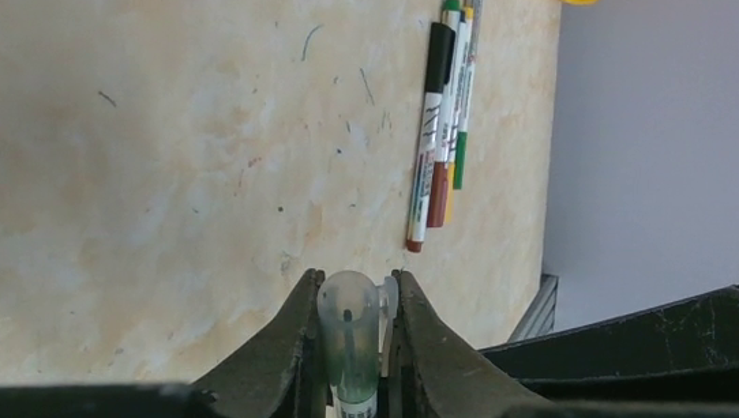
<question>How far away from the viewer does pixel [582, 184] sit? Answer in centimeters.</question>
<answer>Approx. 72.4 centimeters</answer>
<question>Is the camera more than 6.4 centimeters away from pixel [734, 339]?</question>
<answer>Yes</answer>
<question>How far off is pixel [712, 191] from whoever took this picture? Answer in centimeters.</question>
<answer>Approx. 65.3 centimeters</answer>
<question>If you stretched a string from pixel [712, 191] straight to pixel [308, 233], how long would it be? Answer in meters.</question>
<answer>Approx. 0.550 meters</answer>
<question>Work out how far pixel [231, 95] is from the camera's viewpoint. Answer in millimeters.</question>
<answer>Approx. 223 millimeters</answer>
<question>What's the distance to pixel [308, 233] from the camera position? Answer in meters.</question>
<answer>Approx. 0.284 meters</answer>
